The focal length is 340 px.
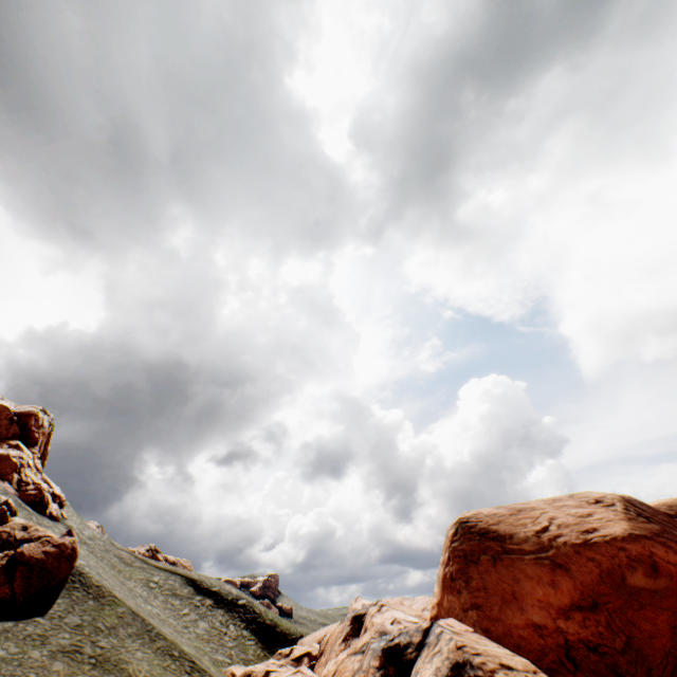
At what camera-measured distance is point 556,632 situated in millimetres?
12938

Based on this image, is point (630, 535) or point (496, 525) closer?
point (630, 535)

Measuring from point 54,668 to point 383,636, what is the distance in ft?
67.9

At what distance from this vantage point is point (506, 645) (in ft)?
43.8

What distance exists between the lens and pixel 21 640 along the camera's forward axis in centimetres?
2120

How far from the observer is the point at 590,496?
19016mm

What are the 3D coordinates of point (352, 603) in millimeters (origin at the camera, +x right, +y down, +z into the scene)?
(1324, 24561, 31375)

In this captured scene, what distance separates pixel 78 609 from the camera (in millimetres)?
26125

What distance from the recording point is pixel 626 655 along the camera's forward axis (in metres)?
12.6

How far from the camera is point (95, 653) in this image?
22.6 meters

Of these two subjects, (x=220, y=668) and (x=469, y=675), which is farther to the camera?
(x=220, y=668)

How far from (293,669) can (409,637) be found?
12.2m

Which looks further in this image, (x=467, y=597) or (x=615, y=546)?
(x=467, y=597)

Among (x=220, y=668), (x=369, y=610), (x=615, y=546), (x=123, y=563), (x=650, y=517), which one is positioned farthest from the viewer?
(x=123, y=563)

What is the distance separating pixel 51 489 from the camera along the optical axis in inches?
1877

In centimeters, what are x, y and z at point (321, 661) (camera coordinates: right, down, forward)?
(-140, 2585, 2708)

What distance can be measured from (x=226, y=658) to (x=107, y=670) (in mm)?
21207

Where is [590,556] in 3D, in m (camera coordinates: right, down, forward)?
(10.24, 8.87, 13.74)

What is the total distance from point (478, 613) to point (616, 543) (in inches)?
252

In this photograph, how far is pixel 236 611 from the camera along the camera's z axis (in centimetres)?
4672

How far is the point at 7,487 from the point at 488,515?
51.9 metres

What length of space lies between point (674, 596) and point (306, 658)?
91.3ft

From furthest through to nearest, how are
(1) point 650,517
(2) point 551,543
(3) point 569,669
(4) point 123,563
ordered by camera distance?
(4) point 123,563
(1) point 650,517
(2) point 551,543
(3) point 569,669
